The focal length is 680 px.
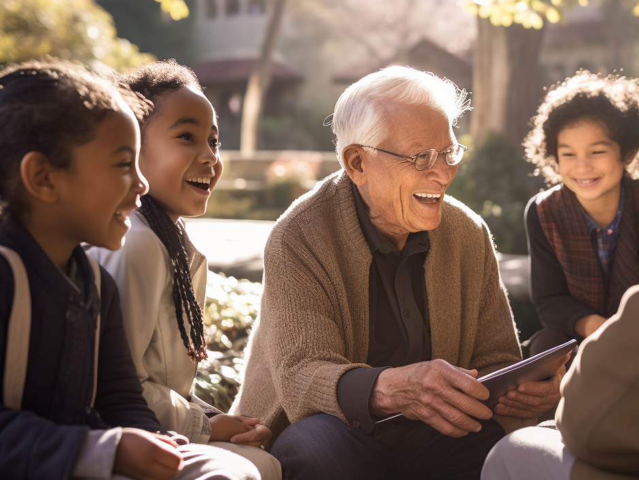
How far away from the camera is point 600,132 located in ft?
11.0

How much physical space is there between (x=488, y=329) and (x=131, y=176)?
5.36 feet

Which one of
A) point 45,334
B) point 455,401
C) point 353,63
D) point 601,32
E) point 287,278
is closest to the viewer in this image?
point 45,334

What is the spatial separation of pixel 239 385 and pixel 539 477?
7.84 feet

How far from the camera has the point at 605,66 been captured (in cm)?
2624

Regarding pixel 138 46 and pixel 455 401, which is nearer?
pixel 455 401

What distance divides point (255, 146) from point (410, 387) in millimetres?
27197

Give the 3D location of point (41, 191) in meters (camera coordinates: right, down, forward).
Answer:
(-0.67, -0.12, 1.70)

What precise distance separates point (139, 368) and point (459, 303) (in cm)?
124

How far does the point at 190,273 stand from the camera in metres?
2.45

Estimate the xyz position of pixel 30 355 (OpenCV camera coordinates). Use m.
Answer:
(-0.68, 0.27, 1.66)

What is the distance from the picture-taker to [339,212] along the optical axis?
271cm

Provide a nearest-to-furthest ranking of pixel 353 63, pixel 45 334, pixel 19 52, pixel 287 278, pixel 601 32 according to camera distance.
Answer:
pixel 45 334 → pixel 287 278 → pixel 19 52 → pixel 601 32 → pixel 353 63

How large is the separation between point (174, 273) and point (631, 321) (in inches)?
59.2

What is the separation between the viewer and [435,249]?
271 cm

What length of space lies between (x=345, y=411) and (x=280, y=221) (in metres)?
0.76

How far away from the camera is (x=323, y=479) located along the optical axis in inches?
89.9

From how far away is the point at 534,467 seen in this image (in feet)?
5.12

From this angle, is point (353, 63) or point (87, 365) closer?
point (87, 365)

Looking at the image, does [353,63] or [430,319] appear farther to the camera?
[353,63]

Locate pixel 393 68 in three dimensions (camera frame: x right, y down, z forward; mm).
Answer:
(293, -677, 2683)

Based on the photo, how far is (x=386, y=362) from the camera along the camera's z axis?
8.70 ft

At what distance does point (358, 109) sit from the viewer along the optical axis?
104 inches
